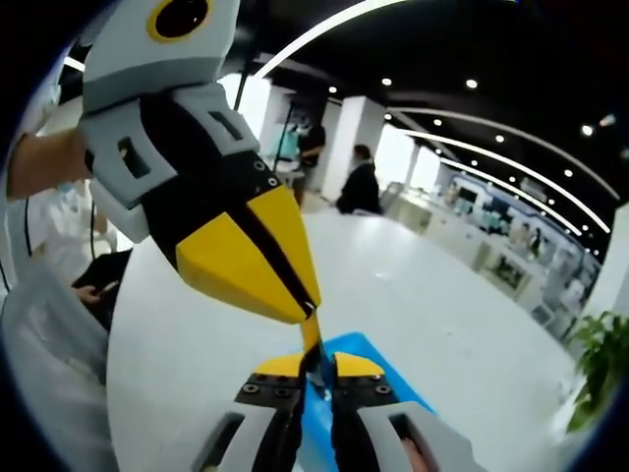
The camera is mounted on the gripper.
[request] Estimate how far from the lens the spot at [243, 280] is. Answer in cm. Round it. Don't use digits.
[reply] Six centimetres
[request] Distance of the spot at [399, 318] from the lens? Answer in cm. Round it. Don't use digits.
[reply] Forty centimetres
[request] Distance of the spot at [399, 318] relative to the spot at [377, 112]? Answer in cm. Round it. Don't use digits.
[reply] Four hundred twenty-five centimetres
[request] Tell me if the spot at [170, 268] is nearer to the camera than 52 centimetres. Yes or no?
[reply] Yes
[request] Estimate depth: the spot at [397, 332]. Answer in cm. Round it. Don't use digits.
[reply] Thirty-six centimetres
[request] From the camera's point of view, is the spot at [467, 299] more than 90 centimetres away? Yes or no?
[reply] No
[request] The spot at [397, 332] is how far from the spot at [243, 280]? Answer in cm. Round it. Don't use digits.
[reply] Thirty-seven centimetres
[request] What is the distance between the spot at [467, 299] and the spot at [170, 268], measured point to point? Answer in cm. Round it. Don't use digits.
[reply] Eighty-one centimetres
